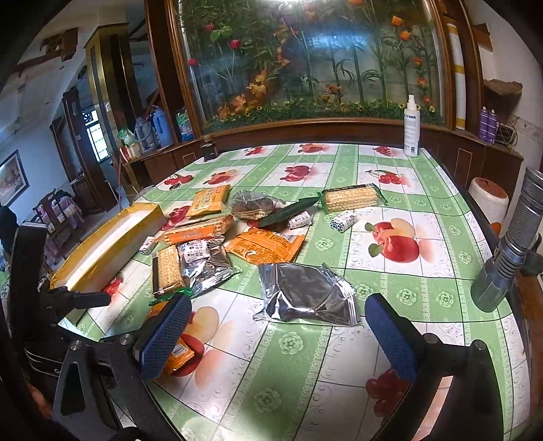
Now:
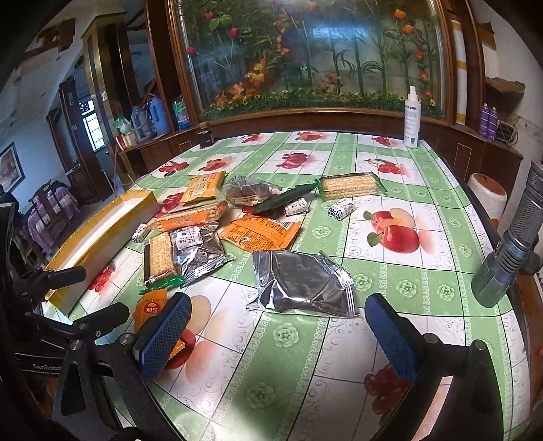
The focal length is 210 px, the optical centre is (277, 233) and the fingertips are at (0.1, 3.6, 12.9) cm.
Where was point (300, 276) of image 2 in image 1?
[304, 288]
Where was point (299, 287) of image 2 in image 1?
[303, 297]
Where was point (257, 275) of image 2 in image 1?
[263, 287]
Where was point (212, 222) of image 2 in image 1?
[218, 236]
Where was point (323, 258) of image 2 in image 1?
[325, 270]
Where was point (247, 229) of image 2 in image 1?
[253, 242]
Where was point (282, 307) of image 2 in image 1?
[287, 316]
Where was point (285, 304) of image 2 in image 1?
[290, 314]
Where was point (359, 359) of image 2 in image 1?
[361, 364]
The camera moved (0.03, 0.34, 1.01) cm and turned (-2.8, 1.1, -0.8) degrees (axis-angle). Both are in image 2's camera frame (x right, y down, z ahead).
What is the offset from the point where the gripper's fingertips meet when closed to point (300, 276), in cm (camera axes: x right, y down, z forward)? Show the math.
In image 1: (304, 288)
Lens distortion: small
With the camera's turn undone = (304, 288) rotated by (2.8, -1.1, 0.8) degrees = (299, 277)
Parallax in x = 299 − 300 = -1 px, too small to triangulate
Estimated depth ≈ 18.1 cm
Right of the camera ≈ 2.1 cm
Down from the camera ≈ 3.8 cm
From the fingertips = (right, down, depth) − fingertips = (2.1, 3.8, 18.1) − (0.1, 3.6, 12.9) = (2.0, 0.2, 5.2) cm
Between the fingers? no
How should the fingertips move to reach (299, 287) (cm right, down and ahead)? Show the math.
In image 1: (303, 297)
Lens distortion: small
With the camera's turn undone = (303, 297) rotated by (2.8, -1.1, 0.8) degrees = (298, 286)
Parallax in x = 298 − 299 = -1 px, too small to triangulate
Estimated depth ≈ 17.4 cm
Right of the camera = (x − centre x) × depth ÷ focal length = (299 − 277) × 17.4 ÷ 210 = 1.8 cm
Down from the camera = (y − centre y) × depth ÷ focal length = (287 − 233) × 17.4 ÷ 210 = 4.5 cm
From the fingertips = (right, down, depth) − fingertips = (1.8, 4.5, 17.4) − (0.1, 3.6, 12.9) = (1.7, 0.9, 4.5) cm
Between the fingers? no
